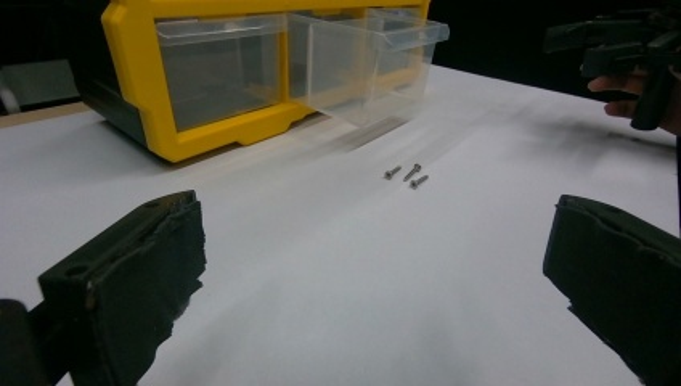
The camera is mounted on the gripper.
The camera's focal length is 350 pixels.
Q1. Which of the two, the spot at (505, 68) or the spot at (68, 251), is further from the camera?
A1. spot at (505, 68)

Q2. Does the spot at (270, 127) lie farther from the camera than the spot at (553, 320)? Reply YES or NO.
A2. YES.

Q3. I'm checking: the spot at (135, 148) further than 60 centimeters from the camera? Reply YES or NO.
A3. NO.

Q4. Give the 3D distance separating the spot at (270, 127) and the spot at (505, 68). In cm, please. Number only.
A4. 51

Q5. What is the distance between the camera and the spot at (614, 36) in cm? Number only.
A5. 35

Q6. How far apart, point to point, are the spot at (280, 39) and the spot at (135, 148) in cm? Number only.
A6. 16

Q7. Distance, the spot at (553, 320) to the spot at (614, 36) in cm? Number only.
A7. 32

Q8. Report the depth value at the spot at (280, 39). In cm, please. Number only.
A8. 31

